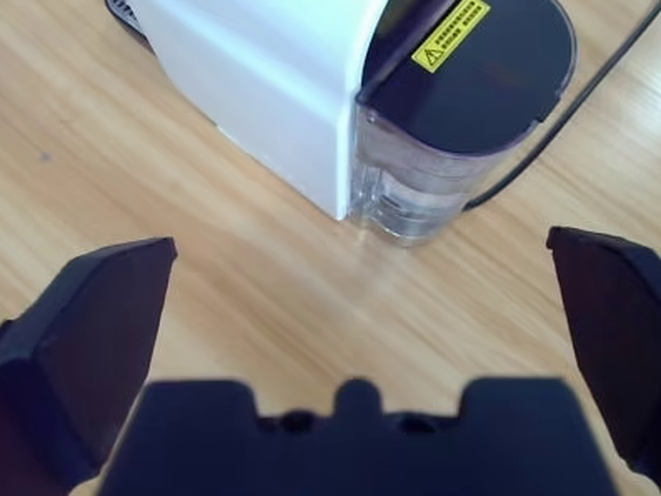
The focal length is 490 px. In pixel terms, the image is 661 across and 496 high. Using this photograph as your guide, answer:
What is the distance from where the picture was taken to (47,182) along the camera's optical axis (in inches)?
15.33

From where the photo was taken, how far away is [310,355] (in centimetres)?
35.2

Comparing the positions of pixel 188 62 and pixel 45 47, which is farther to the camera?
pixel 45 47

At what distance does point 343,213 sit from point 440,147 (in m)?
0.157

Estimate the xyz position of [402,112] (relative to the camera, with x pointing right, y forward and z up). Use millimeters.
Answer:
(31, 215, 59)

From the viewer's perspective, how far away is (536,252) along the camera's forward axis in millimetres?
370

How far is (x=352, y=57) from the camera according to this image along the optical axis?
0.201 m

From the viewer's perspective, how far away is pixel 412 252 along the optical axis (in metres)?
0.372

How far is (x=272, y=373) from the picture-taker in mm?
349

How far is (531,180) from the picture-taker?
385mm

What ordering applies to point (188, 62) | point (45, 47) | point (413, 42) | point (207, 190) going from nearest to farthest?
point (413, 42) → point (188, 62) → point (207, 190) → point (45, 47)

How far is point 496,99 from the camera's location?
0.217m

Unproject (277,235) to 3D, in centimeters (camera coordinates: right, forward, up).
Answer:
(-4.0, 37.6, 0.9)

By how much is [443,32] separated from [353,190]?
11.9 centimetres

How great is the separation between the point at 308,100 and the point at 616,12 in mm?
347

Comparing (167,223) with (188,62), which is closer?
(188,62)

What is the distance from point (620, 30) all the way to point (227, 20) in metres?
0.358

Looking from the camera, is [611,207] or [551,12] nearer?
[551,12]

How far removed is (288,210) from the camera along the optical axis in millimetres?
381

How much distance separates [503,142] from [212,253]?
0.768ft

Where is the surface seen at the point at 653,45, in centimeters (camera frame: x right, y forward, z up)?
(28.0, 41.6, 17.6)

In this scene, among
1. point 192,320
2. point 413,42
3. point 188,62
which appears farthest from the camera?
point 192,320

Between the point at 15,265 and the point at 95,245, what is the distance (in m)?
0.057
